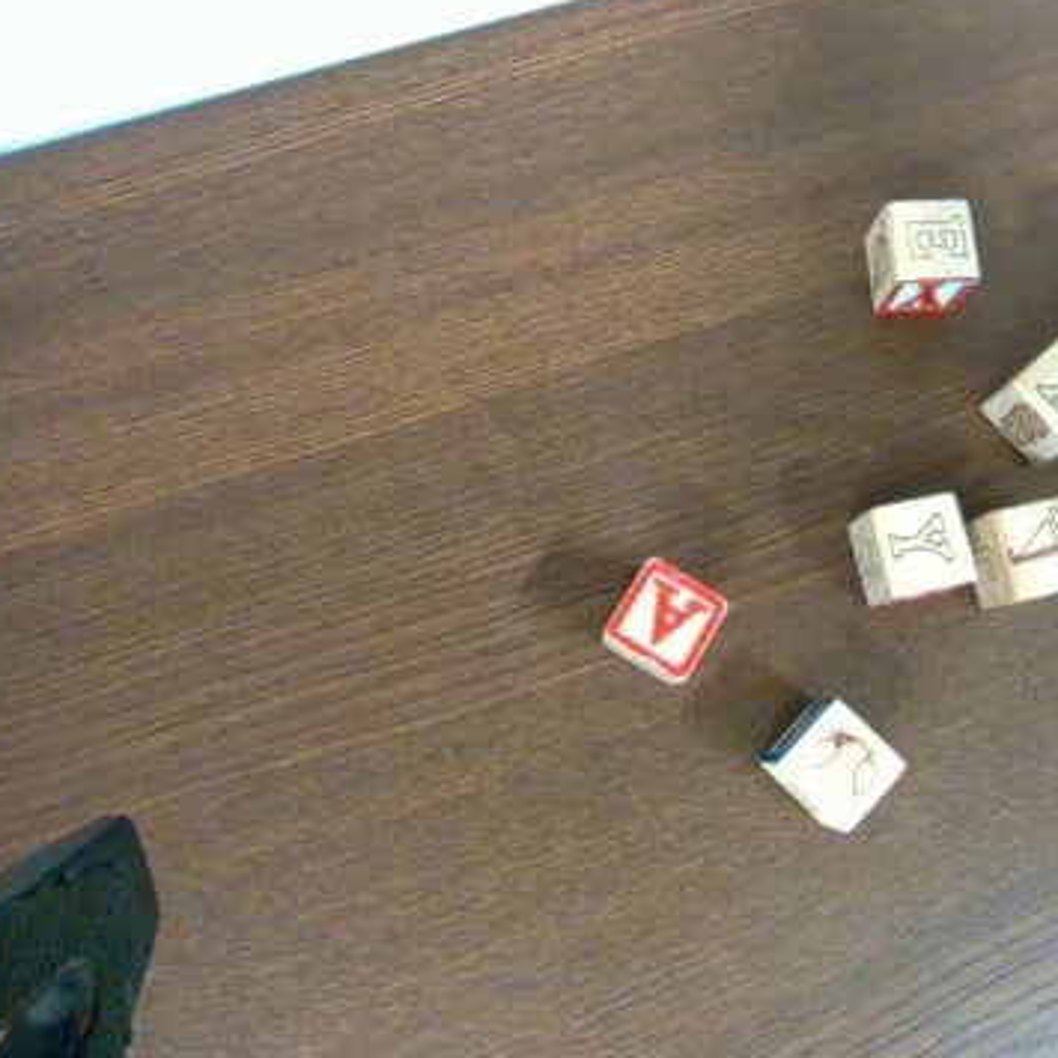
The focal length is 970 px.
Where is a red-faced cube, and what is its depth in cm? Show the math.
Position in the image: (669, 615)
Edge pixels: (639, 666), (692, 580)
Size in pixels = sqrt((692 - 639)**2 + (666 - 580)**2) = 101 px
Actual size ~ 3.2 cm
Depth = focal length * actual size / size in pixels = 970 * 3.2 / 101 = 30.7 cm
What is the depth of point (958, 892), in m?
0.325
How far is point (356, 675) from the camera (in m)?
0.329
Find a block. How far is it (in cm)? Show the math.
Position in the image: (832, 764)
Edge pixels: (790, 724), (875, 803)
Size in pixels = sqrt((875 - 790)**2 + (803 - 724)**2) = 116 px
Actual size ~ 3.5 cm
Depth = focal length * actual size / size in pixels = 970 * 3.5 / 116 = 29.3 cm
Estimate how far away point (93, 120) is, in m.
0.364
